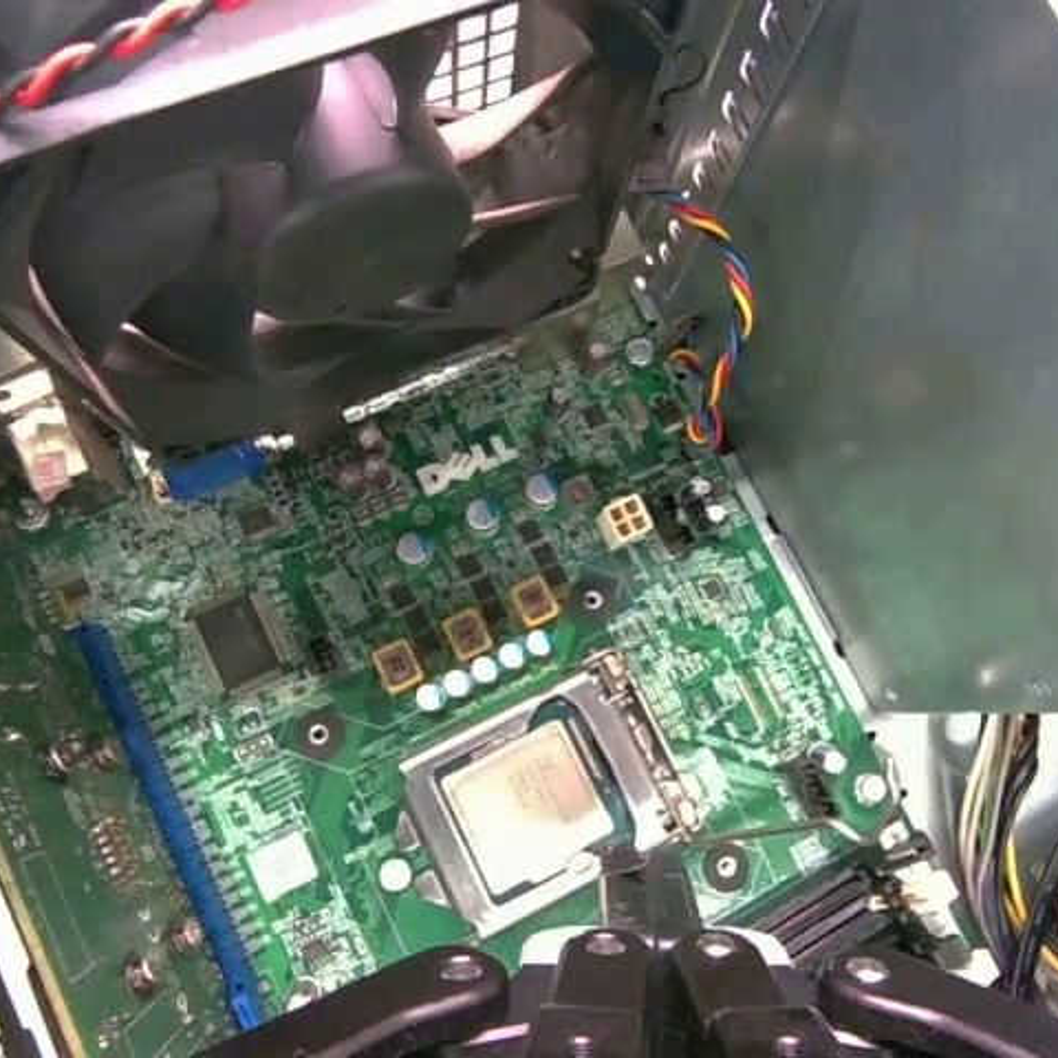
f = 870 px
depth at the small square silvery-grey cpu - 20.9 cm.
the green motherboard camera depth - 21.0 cm.
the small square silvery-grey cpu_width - 3.3 cm.
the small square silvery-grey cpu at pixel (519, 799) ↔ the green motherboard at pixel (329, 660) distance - 5.7 cm.
